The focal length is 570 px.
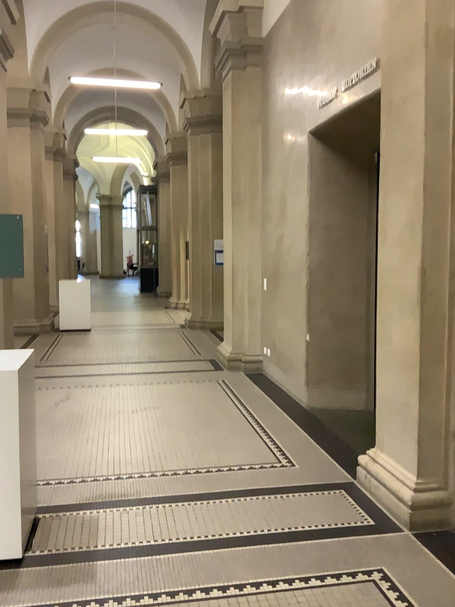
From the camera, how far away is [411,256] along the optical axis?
3.40 metres

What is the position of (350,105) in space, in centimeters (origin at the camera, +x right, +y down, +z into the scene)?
(98, -157, 453)

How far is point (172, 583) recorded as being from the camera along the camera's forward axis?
9.05ft

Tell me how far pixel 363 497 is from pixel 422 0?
2981 millimetres

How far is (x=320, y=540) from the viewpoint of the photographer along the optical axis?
3.16m

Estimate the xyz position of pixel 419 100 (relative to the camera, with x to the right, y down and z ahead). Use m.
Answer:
(1.10, -1.16, 3.25)

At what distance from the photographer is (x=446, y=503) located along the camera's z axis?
334 cm

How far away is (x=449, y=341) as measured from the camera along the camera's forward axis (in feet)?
10.8

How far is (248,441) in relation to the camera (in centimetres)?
472

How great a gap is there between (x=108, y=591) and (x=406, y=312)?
2.22 metres

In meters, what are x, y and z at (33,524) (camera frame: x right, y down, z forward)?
(-1.13, 1.28, 3.35)

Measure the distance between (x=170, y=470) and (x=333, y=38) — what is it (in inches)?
143

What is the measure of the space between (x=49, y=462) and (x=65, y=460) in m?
0.12

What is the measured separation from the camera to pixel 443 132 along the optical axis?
322 cm

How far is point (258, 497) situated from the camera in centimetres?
371

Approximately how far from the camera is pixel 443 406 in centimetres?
335

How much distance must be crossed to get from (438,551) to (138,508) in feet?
5.68

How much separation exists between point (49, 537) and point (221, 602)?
3.64ft
